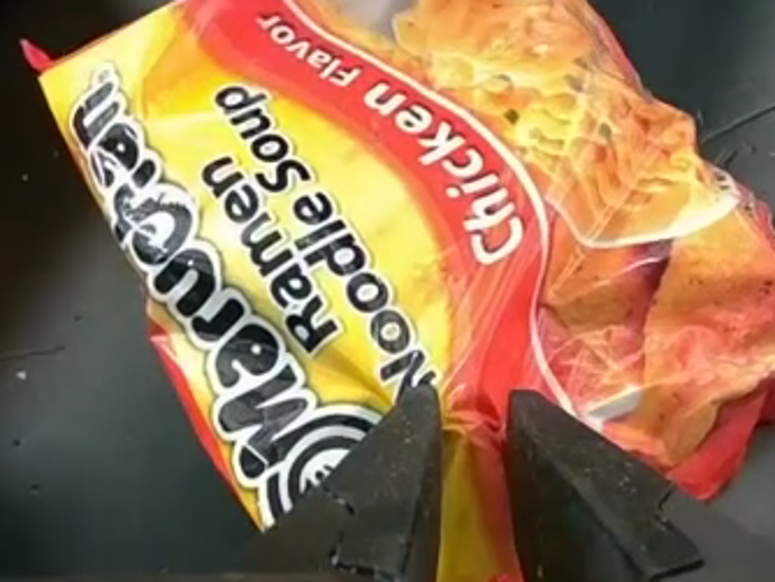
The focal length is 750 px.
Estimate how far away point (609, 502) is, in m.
0.072
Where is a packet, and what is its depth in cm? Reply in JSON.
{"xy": [416, 205], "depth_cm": 10.8}
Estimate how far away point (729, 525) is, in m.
0.067
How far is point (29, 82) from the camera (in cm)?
19.3
